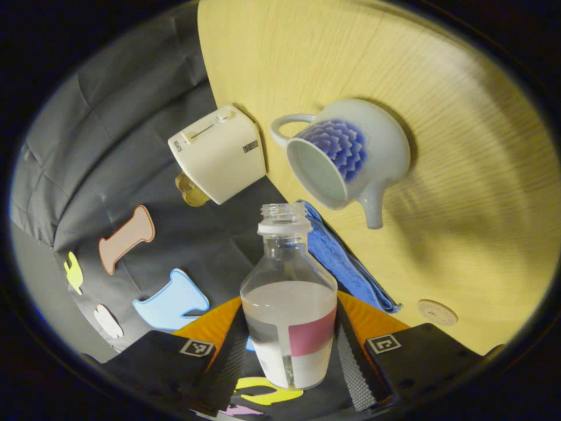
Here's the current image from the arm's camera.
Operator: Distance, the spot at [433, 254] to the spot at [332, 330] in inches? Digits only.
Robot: 5.6
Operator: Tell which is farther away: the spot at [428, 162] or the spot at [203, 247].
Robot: spot at [203, 247]
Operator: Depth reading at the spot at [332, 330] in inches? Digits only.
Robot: 3.9
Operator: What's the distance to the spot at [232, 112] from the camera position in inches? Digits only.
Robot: 11.0
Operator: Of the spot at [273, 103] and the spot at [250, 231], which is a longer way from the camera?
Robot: spot at [250, 231]
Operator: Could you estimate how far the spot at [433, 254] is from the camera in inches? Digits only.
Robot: 5.7
